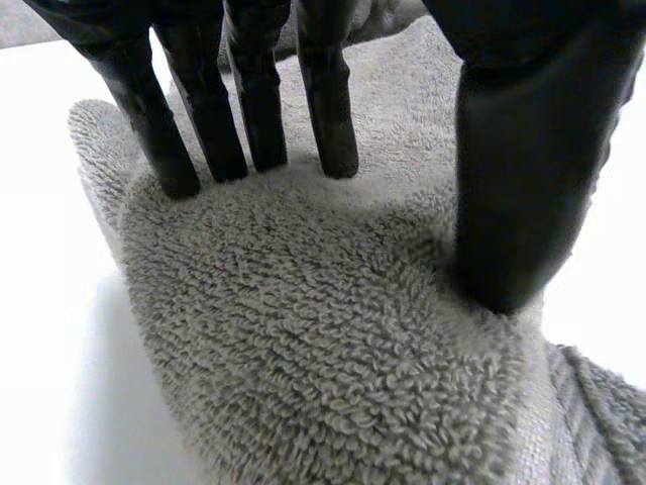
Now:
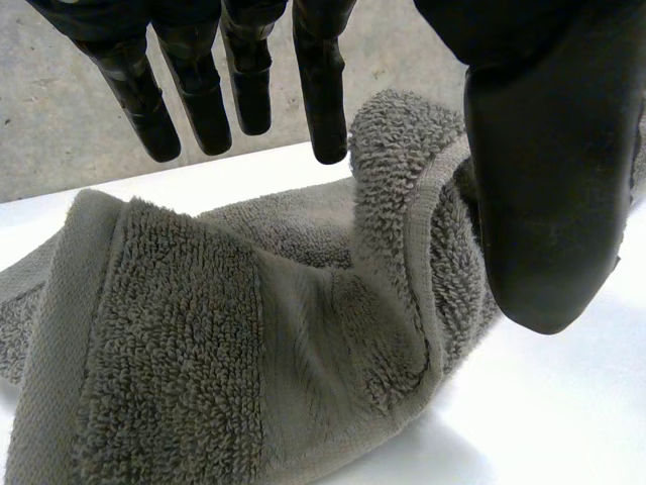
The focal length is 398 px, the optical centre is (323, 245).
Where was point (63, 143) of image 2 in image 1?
out of view
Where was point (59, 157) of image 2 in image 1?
out of view
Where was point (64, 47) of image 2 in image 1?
out of view
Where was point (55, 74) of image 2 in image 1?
out of view
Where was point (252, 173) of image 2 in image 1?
[39, 64]
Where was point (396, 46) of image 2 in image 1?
out of view
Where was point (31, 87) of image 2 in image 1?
out of view
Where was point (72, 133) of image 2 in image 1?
out of view
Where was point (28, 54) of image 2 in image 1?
out of view
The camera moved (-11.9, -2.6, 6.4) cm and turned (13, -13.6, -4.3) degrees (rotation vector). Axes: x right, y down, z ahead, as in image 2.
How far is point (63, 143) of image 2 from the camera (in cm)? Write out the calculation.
Match in image 1: out of view, so can't triangulate
Estimated depth ≈ 54.2 cm
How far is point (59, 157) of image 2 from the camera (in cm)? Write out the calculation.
Match in image 1: out of view, so can't triangulate
Estimated depth ≈ 54.4 cm
